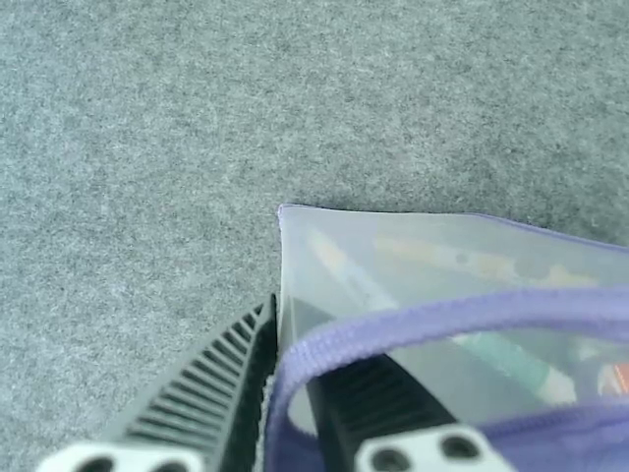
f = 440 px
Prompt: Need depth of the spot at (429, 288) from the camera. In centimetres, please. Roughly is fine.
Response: approx. 26 cm

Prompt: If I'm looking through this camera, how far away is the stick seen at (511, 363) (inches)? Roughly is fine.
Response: approx. 10 in

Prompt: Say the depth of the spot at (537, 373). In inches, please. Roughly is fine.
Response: approx. 10 in

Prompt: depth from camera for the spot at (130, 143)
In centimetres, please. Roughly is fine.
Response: approx. 31 cm

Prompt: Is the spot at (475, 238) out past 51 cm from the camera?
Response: no

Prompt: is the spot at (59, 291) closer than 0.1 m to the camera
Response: no

